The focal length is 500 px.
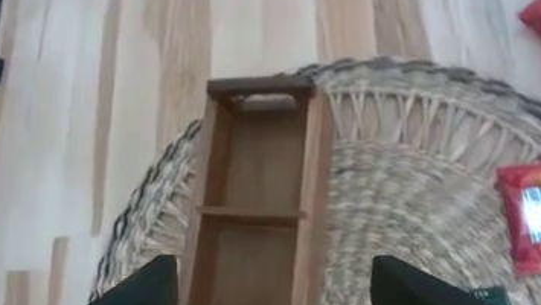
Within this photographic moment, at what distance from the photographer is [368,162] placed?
34.8 centimetres

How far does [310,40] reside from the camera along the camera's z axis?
0.40 metres

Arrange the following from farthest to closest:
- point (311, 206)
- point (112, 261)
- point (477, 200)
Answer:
1. point (112, 261)
2. point (477, 200)
3. point (311, 206)

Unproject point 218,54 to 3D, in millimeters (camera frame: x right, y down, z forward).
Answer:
(-44, -81, 413)

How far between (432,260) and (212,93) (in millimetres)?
175

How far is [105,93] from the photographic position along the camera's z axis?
42.8cm

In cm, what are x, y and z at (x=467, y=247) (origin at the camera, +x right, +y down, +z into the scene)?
(12.1, 6.0, 31.4)

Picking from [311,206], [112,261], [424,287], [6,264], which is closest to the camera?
[424,287]

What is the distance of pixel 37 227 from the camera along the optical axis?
1.300 ft

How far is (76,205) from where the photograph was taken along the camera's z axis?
1.297ft

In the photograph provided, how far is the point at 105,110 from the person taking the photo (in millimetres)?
422

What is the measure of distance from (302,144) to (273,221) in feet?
0.20

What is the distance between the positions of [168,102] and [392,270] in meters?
0.34

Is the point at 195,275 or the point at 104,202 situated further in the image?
the point at 104,202

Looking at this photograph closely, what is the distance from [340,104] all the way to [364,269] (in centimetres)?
11.9

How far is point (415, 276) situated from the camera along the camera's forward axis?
0.09 m

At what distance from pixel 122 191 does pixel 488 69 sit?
0.928ft

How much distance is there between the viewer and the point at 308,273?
281 millimetres

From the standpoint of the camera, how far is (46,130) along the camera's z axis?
43.1 cm

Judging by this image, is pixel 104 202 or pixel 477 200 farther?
pixel 104 202

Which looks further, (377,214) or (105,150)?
(105,150)

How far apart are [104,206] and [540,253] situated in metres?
0.31

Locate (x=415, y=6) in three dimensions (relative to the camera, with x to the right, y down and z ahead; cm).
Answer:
(10.6, -10.7, 38.5)
